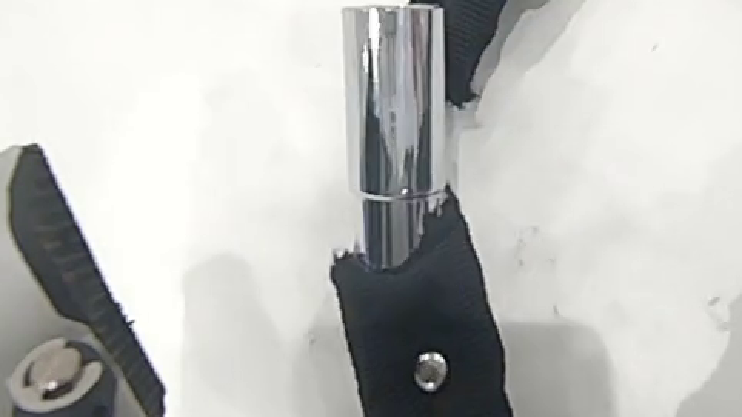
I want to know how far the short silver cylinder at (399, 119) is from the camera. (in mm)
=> 126 mm
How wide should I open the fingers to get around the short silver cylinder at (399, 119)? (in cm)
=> 1.7 cm
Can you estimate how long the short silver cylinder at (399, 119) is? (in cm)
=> 4.5 cm
